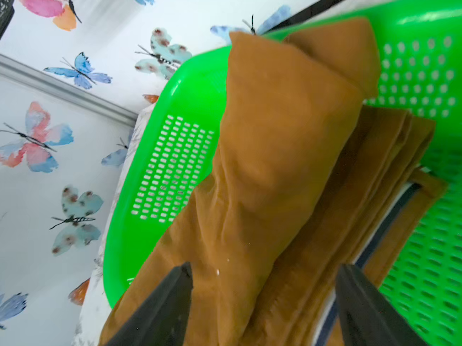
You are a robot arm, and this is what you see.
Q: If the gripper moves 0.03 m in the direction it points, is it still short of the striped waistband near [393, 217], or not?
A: Yes.
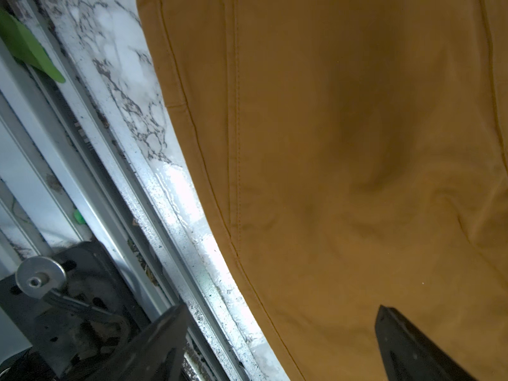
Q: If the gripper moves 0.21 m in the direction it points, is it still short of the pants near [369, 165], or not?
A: No.
